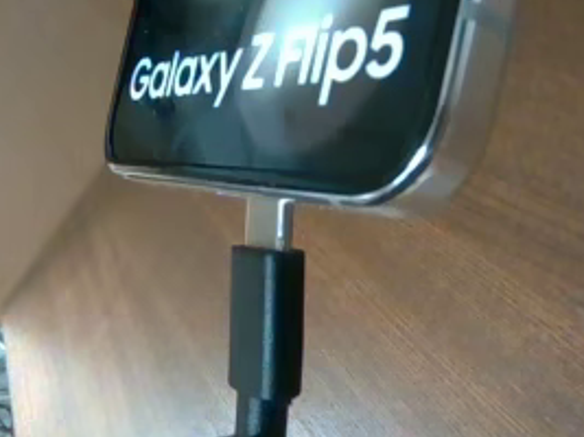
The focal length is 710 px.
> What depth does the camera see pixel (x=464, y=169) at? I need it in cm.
6.5 cm
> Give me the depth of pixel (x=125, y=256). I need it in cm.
66.4 cm
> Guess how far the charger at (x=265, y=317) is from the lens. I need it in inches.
3.7 in
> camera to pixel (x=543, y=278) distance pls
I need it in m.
0.326 m
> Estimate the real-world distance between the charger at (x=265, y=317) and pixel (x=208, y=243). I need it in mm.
473 mm
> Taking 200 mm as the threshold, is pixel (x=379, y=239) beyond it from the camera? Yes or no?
Yes
